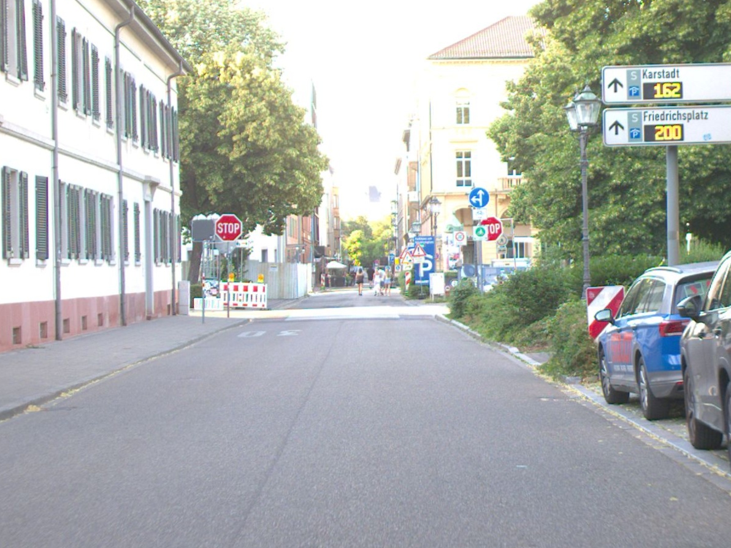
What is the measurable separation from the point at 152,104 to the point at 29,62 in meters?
19.8

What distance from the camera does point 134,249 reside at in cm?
5420

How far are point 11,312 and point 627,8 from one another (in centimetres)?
2911

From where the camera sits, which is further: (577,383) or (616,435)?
(577,383)

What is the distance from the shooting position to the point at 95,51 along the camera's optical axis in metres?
46.9

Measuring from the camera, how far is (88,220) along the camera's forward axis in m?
45.8

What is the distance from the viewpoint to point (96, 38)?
46814 mm

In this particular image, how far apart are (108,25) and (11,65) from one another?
13.1 m

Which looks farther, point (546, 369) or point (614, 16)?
point (614, 16)

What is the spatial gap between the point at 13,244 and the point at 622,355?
1625 centimetres

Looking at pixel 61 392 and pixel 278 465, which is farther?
pixel 61 392

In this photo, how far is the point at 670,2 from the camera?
58.0 m

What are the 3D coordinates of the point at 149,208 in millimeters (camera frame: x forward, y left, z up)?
(57325, 5873, 1765)

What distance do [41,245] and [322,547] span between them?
29.0m

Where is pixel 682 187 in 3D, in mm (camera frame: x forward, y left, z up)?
(57524, -8704, 2351)

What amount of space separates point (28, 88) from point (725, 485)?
85.4ft

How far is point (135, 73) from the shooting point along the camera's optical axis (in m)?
54.8

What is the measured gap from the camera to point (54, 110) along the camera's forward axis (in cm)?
4116

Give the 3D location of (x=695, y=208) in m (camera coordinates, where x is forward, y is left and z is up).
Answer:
(57.70, -9.08, 1.81)

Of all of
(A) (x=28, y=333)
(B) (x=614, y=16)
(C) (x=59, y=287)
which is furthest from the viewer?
(B) (x=614, y=16)

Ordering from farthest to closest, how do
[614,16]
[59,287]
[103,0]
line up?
[614,16] > [103,0] > [59,287]

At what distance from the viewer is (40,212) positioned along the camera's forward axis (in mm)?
39491

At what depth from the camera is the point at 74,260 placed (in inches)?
1715
